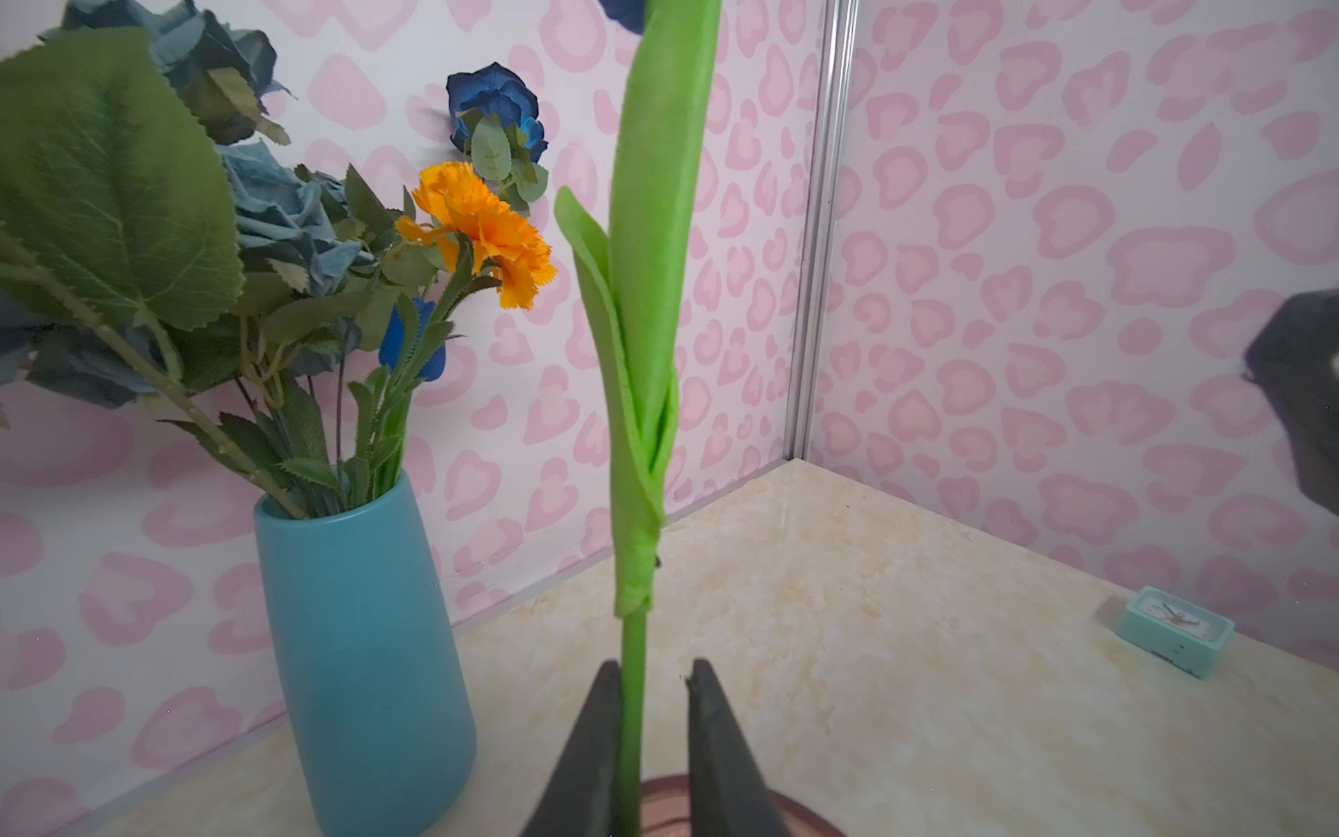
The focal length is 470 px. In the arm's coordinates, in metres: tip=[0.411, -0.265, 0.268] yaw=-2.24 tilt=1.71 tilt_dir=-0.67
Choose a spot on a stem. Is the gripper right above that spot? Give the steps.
Stem: pixel (634, 626)
Spot straight below the gripper: (647, 688)
Offset right in the picture ≈ -0.002 m
Offset up in the picture ≈ -0.003 m
Picture right, in the arm's axes = (cos(yaw), sin(yaw)) = (cos(-2.24), sin(-2.24)) = (-0.620, -0.784)
Picture up, in the arm's axes = (-sin(yaw), cos(yaw)) = (0.784, -0.620)
Move = offset right × picture right + offset up × picture up = -0.002 × (-0.620, -0.784) + (-0.003) × (0.784, -0.620) = (-0.001, 0.003) m
Target = tip + move = (0.411, -0.265) + (-0.001, 0.003) = (0.410, -0.262) m
Length of the move = √((-0.001)² + 0.003²) = 0.003 m
Lined up (within 0.02 m)? 0.003 < 0.02, so yes
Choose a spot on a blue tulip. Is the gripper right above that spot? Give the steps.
Blue tulip: pixel (392, 341)
Spot straight below the gripper: (647, 688)
Offset right in the picture ≈ -0.136 m
Offset up in the picture ≈ 0.182 m
Picture right, in the arm's axes = (cos(yaw), sin(yaw)) = (cos(-2.24), sin(-2.24)) = (-0.620, -0.784)
Picture up, in the arm's axes = (-sin(yaw), cos(yaw)) = (0.784, -0.620)
Move = offset right × picture right + offset up × picture up = -0.136 × (-0.620, -0.784) + 0.182 × (0.784, -0.620) = (0.227, -0.006) m
Target = tip + move = (0.411, -0.265) + (0.227, -0.006) = (0.638, -0.271) m
Length of the move = √(0.227² + (-0.006)²) = 0.227 m
Lined up (within 0.02 m)? 0.227 ≥ 0.02, so no
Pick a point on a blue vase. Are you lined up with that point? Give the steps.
Blue vase: pixel (365, 646)
Spot straight below the gripper: (647, 688)
Offset right in the picture ≈ -0.150 m
Offset up in the picture ≈ 0.130 m
Picture right, in the arm's axes = (cos(yaw), sin(yaw)) = (cos(-2.24), sin(-2.24)) = (-0.620, -0.784)
Picture up, in the arm's axes = (-sin(yaw), cos(yaw)) = (0.784, -0.620)
Move = offset right × picture right + offset up × picture up = -0.150 × (-0.620, -0.784) + 0.130 × (0.784, -0.620) = (0.195, 0.037) m
Target = tip + move = (0.411, -0.265) + (0.195, 0.037) = (0.606, -0.228) m
Length of the move = √(0.195² + 0.037²) = 0.198 m
Lined up (within 0.02 m)? 0.198 ≥ 0.02, so no
